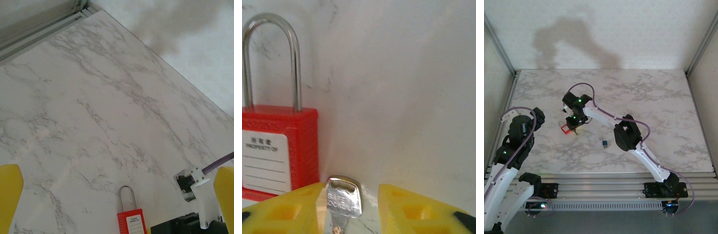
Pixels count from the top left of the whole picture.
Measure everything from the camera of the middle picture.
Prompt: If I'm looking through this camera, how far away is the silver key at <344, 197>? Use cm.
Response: 10.3cm

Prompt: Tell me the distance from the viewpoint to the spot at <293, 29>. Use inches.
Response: 3.5in

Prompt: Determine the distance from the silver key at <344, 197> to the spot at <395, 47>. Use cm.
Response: 7.9cm

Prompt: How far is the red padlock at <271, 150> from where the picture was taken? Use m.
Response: 0.082m

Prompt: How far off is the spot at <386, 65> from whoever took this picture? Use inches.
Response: 3.3in

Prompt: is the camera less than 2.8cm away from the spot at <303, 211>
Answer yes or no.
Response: no

